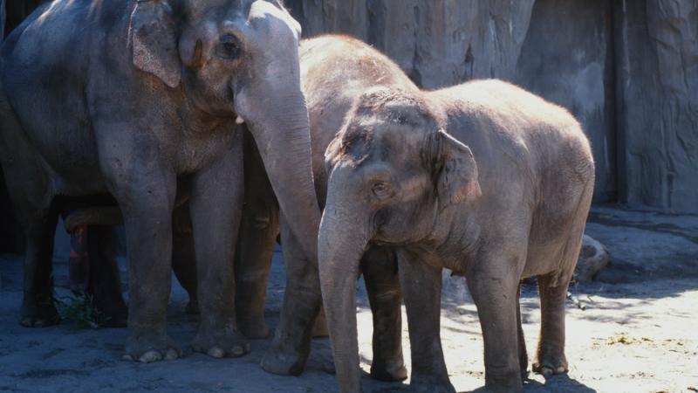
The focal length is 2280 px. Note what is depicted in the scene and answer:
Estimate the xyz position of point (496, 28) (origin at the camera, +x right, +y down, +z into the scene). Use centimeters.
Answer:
(135, -155, 2100)

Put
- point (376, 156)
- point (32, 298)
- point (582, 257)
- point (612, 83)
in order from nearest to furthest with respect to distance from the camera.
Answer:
point (376, 156) < point (32, 298) < point (582, 257) < point (612, 83)

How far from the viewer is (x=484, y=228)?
9.42 metres

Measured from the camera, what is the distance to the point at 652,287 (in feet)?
55.4

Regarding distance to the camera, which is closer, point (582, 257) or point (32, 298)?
point (32, 298)

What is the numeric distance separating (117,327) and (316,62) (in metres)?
2.38

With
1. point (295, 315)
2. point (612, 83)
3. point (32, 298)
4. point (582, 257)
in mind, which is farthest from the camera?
point (612, 83)

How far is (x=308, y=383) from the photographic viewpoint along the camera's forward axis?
10.4m

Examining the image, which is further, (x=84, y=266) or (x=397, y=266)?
(x=84, y=266)

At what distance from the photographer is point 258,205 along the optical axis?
12273 millimetres

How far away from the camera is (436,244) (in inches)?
373

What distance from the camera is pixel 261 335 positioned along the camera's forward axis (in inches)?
484

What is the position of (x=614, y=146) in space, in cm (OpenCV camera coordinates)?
(285, -54, 2445)

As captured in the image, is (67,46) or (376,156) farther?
(67,46)

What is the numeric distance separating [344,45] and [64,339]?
2234 mm

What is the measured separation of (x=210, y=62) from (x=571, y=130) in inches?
70.0

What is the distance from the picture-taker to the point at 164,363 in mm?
10867

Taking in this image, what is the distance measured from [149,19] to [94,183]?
160 cm

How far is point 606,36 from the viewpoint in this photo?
24375 mm

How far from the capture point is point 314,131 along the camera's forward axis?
10656mm

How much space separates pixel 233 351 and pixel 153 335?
1.34ft

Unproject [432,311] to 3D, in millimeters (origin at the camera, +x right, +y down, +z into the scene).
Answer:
(362, 499, 9906)

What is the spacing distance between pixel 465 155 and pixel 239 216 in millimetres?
3008
